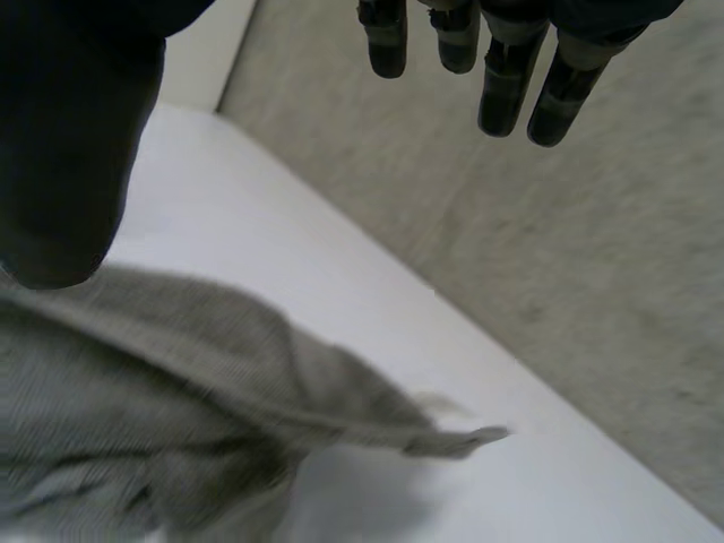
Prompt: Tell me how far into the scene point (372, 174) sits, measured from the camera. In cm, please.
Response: approximately 78.3 cm

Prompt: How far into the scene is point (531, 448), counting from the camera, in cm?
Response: approximately 50.4 cm

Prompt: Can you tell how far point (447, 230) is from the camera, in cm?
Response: approximately 71.4 cm

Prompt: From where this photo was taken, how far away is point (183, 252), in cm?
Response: approximately 47.2 cm

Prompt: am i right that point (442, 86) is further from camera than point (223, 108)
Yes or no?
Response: no

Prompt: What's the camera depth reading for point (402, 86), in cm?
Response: approximately 73.7 cm

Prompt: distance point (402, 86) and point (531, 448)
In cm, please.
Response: approximately 57.1 cm

